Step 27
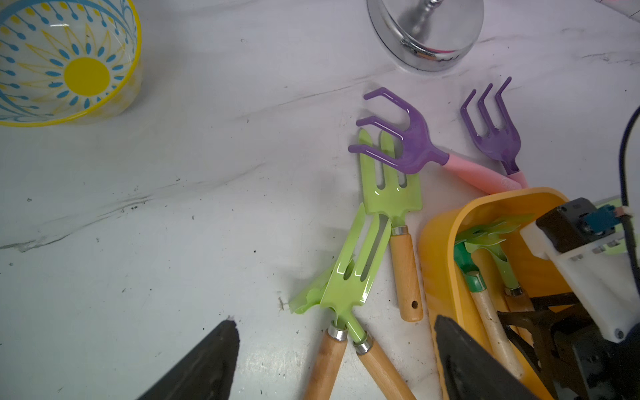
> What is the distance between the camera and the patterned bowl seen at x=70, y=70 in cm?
18.2 centimeters
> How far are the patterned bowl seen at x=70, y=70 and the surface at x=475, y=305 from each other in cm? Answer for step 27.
43.9 centimeters
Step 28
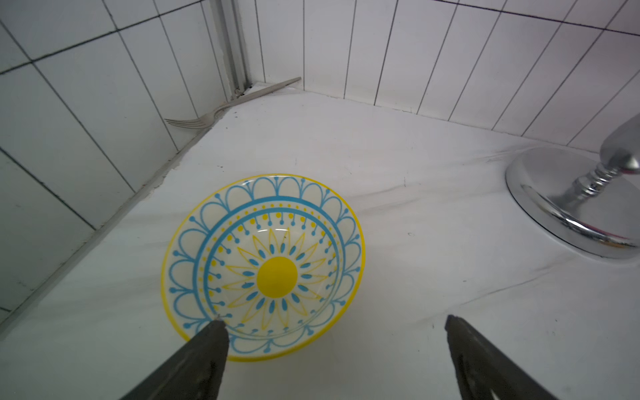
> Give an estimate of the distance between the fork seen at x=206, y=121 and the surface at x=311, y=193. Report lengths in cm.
23.6 centimeters
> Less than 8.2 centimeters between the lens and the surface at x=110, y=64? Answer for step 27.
no
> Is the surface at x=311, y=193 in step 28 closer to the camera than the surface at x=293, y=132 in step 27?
yes
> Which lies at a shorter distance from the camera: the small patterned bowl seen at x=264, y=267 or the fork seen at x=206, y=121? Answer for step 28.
the small patterned bowl
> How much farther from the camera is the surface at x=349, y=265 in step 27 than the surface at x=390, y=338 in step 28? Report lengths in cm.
5.1 centimeters
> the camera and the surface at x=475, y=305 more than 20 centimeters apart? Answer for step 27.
yes
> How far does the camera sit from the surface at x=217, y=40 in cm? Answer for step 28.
36.1 centimeters
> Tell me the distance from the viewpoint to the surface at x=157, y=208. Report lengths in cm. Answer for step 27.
19.6 centimeters
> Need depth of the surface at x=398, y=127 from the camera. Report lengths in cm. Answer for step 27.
25.8 centimeters
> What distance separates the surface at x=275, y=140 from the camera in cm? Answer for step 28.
29.0 centimeters
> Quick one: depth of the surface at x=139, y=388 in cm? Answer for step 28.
6.2 centimeters
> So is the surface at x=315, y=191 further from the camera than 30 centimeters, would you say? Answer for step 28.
no
